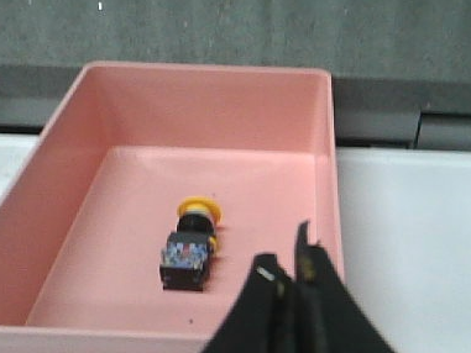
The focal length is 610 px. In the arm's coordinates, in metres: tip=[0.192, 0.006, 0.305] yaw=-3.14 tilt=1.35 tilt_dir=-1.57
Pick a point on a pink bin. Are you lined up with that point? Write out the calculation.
Pink bin: at (55, 315)
Going straight down, the gripper lands: below the picture
Error right in the picture ≈ -0.179 m
Error up in the picture ≈ 0.236 m
Picture right, in the arm's axes = (cos(yaw), sin(yaw)) = (cos(-3.14), sin(-3.14)) = (-1.000, -0.002)
Picture up, in the arm's axes = (-sin(yaw), cos(yaw)) = (0.002, -1.000)
Move = error right × picture right + error up × picture up = -0.179 × (-1.000, -0.002) + 0.236 × (0.002, -1.000) = (0.179, -0.236) m
New position = tip + move = (0.192, 0.006) + (0.179, -0.236) = (0.371, -0.230) m
Length of the move = √(0.179² + (-0.236)²) = 0.296 m
Lined up (within 0.02 m)? 0.296 ≥ 0.02, so no
